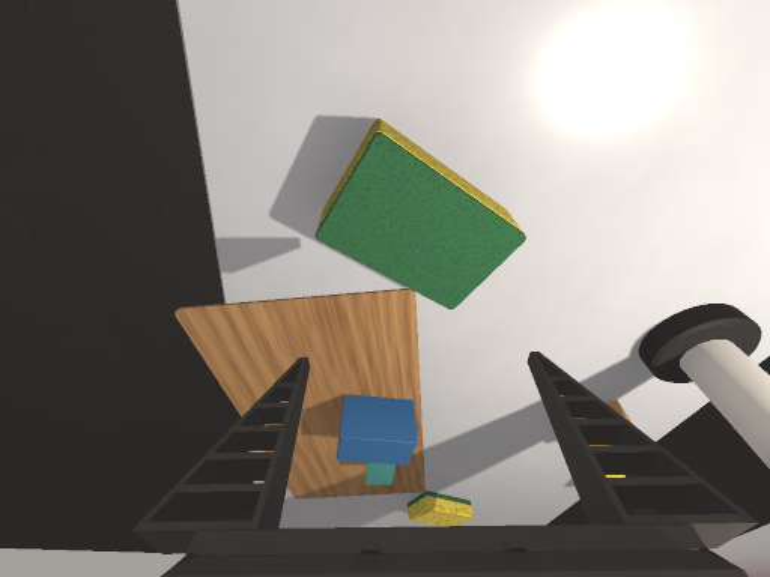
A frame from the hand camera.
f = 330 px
> How much lateral travel brings the tool tip in line with the block @ (376, 430), in cm?
Centering the tool tip on the block @ (376, 430) calls for a sideways translation of 2.3 centimetres left.
> Am I, at my fingertips, closer than 22 centimetres to the sponge @ (417, 220)?
Yes.
> Lateral offset, tool tip to the spot at (721, 173), in cm?
The lateral offset of the spot at (721, 173) from the gripper fingertips is 21.5 centimetres right.
> Which way, and how far, should the hand shift sideways to be centered on the spot at (457, 148), in cm?
Compared with the fingertips, the spot at (457, 148) sits off to the side by 3.3 centimetres right.
